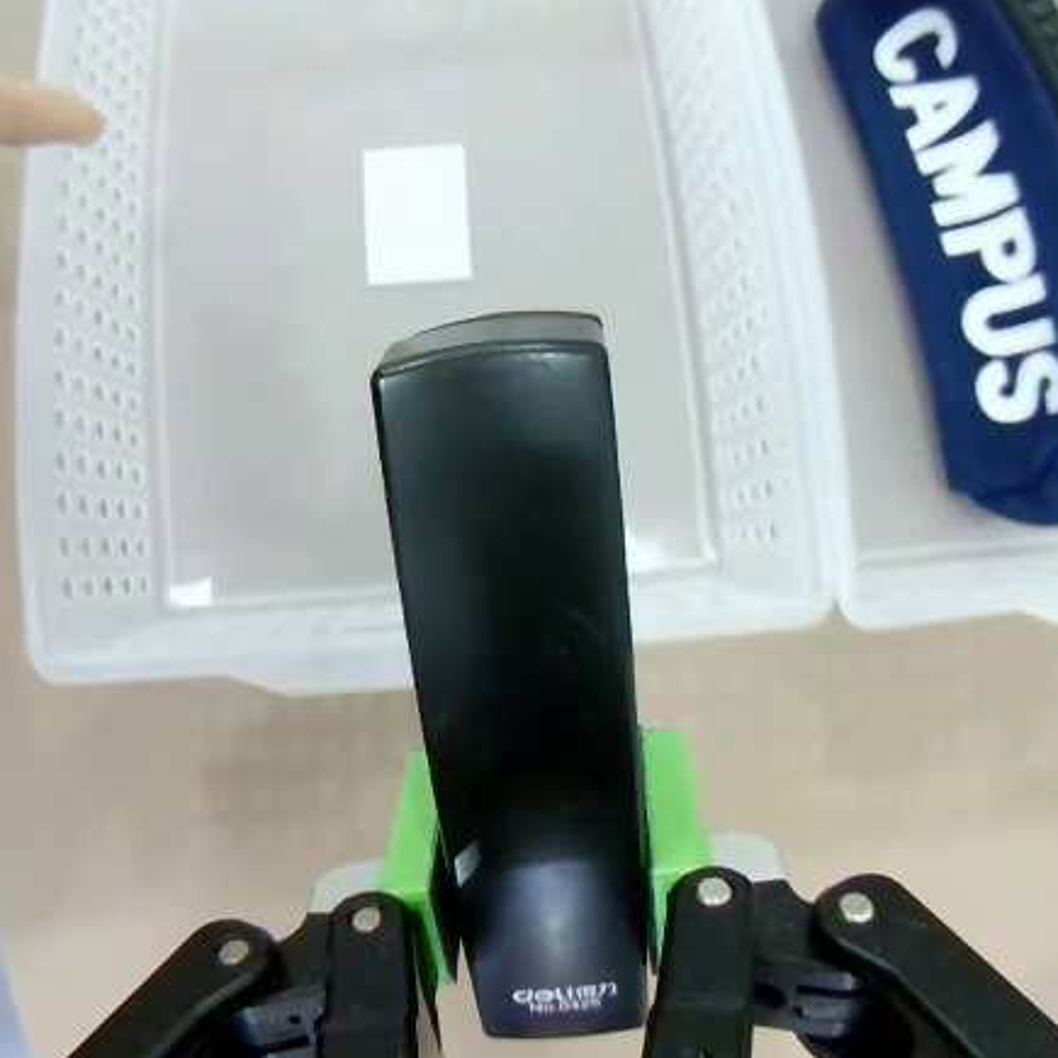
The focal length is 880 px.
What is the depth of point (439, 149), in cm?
29.1
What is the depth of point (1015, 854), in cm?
28.4
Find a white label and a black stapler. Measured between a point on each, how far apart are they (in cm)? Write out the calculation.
White label: pixel (414, 212), depth ≈ 29.1 cm
Black stapler: pixel (514, 687), depth ≈ 10.5 cm
Gap across the image ≈ 13.6 cm
Depth gap = 29.1 - 10.5 = 18.6 cm
Total distance = √(gap across the image² + depth gap²) = √(13.6² + 18.6²) = 23.0 cm
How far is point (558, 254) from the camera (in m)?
0.290
